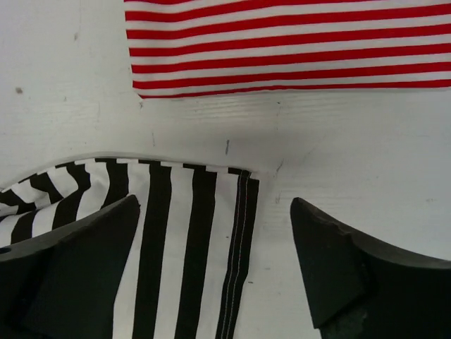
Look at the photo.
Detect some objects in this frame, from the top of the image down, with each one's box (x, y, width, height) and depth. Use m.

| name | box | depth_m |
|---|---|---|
| red white striped cloth | [125, 0, 326, 98] | 0.169 |
| black white striped cloth | [0, 158, 259, 181] | 0.260 |

